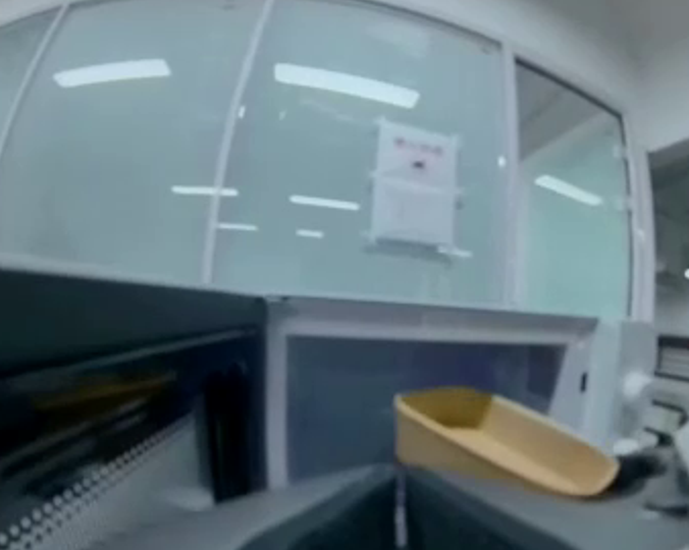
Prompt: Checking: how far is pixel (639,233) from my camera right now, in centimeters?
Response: About 122.5 centimeters.

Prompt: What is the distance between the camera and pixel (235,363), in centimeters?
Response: About 16.9 centimeters.

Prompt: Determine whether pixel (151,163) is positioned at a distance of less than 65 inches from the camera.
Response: Yes.

